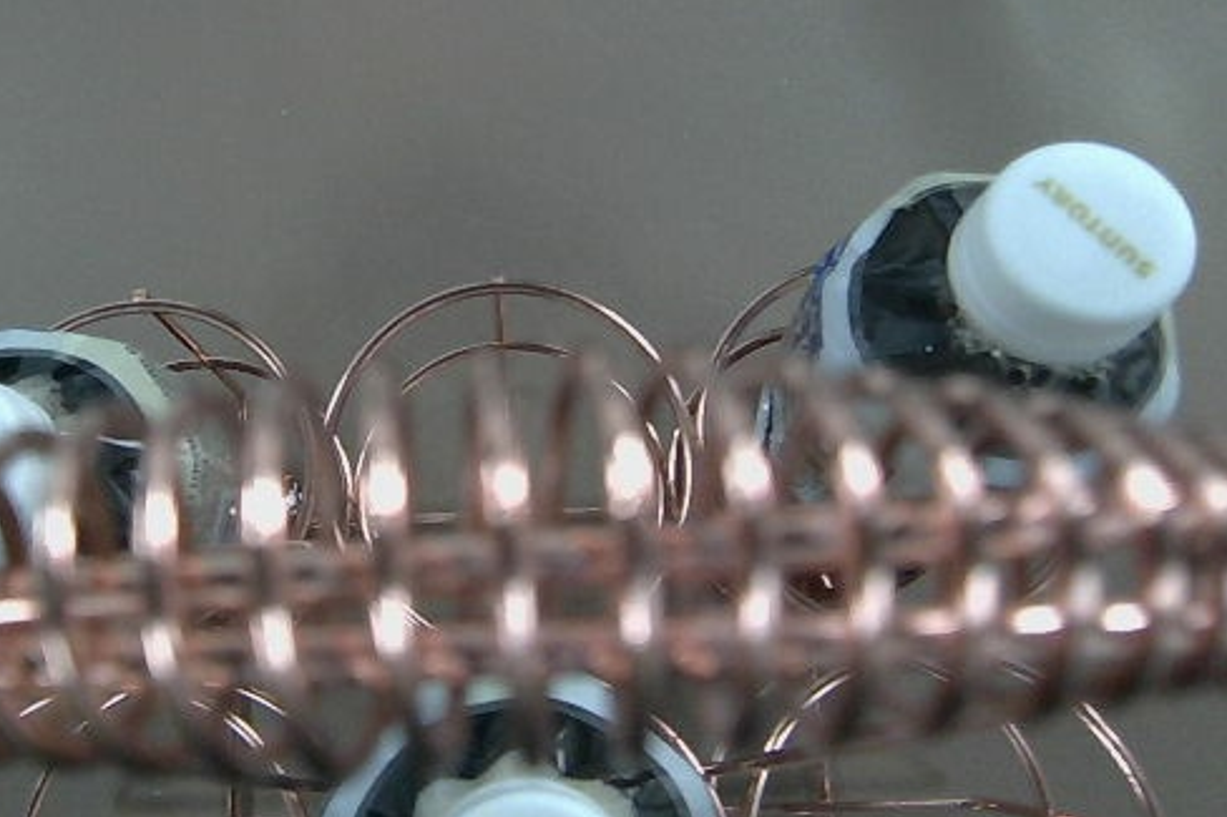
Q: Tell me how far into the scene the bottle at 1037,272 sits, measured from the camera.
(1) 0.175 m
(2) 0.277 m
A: 1
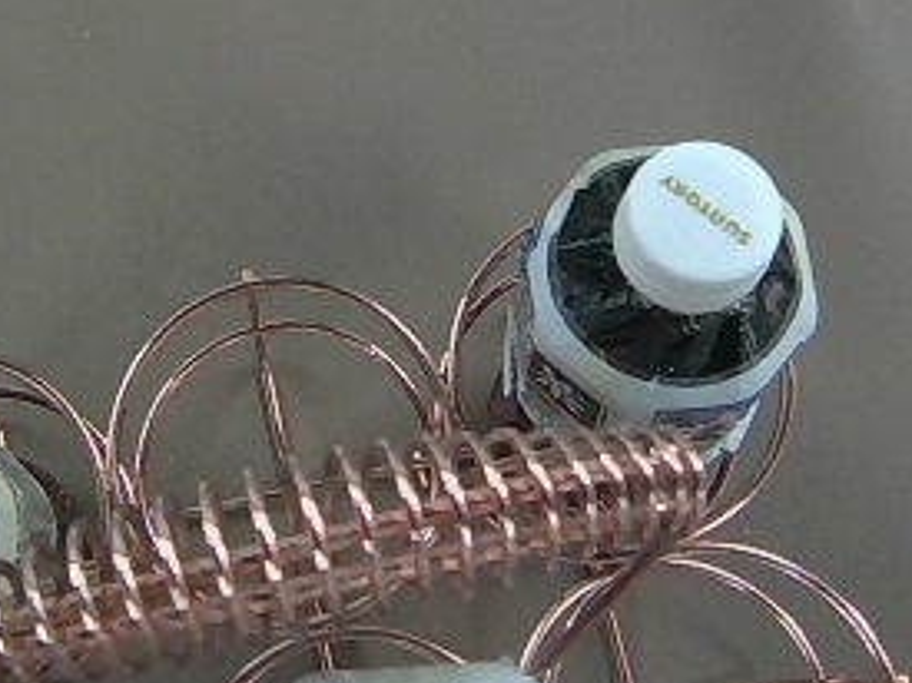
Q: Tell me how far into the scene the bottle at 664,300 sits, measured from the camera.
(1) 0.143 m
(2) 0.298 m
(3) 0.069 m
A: 2
